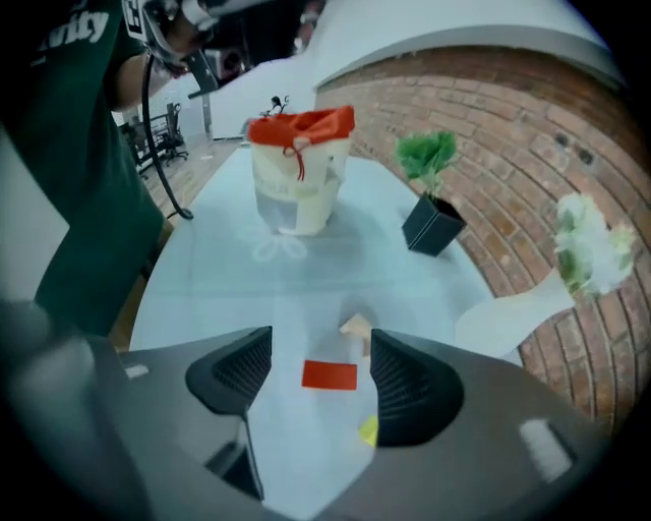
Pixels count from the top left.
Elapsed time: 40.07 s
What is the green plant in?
The green plant is in a dark pot.
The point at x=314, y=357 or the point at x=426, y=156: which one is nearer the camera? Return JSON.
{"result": "point at x=314, y=357"}
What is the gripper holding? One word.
Nothing
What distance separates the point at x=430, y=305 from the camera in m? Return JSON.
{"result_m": 0.261}
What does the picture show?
A gripper reaches over a pale table with small coloured blocks, a fabric basket and two potted or vased plants, beside a brick wall.
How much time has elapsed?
40.07 seconds
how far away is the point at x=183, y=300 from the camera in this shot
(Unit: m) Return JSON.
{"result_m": 0.195}
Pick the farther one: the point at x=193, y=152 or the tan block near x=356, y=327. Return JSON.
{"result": "point at x=193, y=152"}
